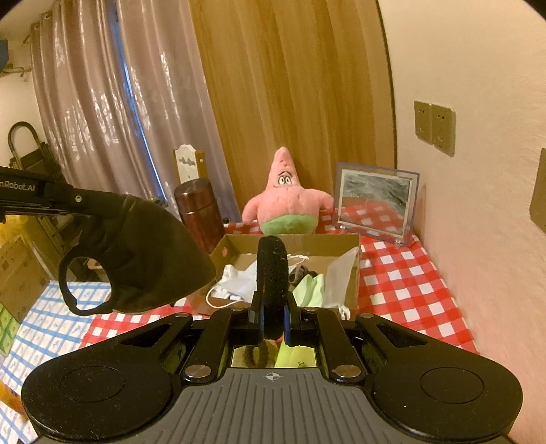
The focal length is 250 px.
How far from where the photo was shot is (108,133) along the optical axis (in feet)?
4.873

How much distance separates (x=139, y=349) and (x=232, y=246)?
60.7 cm

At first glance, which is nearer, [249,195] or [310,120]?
[310,120]

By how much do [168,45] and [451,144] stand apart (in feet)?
5.247

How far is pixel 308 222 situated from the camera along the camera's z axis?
0.641 m

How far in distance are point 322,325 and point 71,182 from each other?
2.538m

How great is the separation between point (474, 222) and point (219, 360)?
0.448 metres

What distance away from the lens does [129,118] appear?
1413mm

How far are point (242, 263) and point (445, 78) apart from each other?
0.617m

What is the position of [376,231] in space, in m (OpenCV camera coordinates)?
(0.264, -0.014, 0.609)

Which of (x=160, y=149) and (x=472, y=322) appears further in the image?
(x=160, y=149)

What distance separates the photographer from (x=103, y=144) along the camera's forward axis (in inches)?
60.49

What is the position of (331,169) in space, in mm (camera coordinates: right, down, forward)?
(172, -196, 719)

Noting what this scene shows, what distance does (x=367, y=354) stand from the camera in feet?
0.228

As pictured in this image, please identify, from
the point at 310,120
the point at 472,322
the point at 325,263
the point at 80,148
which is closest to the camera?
the point at 472,322

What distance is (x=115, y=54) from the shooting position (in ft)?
3.719

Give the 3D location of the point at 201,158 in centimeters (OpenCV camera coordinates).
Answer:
(-34.1, -37.3, 115.1)

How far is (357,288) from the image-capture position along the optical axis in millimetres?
421

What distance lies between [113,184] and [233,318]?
2.106 m

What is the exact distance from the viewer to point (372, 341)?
70 millimetres

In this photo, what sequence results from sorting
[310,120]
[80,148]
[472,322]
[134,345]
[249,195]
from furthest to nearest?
[80,148], [249,195], [310,120], [472,322], [134,345]

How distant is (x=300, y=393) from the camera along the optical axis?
4.9 cm
